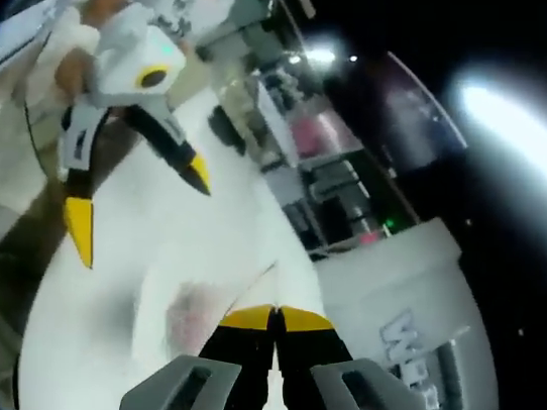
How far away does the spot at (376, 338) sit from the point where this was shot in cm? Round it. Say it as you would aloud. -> Two hundred centimetres.
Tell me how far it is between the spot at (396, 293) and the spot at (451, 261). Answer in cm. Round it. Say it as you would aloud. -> Ninety-three centimetres.
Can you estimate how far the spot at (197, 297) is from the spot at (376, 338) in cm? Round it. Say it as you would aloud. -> Two hundred sixty-seven centimetres.
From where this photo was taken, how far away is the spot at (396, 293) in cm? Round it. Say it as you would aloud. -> Two hundred twenty-six centimetres.
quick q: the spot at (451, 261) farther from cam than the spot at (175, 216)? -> Yes.
